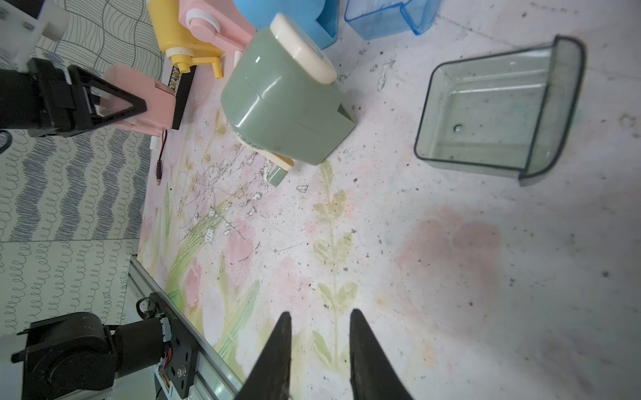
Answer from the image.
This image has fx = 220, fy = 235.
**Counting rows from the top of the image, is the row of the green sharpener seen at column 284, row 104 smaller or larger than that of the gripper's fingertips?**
smaller

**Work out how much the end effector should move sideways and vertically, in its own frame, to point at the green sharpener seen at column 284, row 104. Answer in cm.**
2.1 cm to the left, 7.3 cm up

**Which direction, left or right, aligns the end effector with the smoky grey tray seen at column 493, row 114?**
right

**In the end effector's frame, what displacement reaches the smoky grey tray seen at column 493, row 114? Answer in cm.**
9.8 cm to the right, 7.0 cm up, 7.0 cm forward

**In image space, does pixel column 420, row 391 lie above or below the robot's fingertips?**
below

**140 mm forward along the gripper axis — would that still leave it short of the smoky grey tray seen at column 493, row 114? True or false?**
false

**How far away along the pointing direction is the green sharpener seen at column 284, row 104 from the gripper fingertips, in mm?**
approximately 82 mm

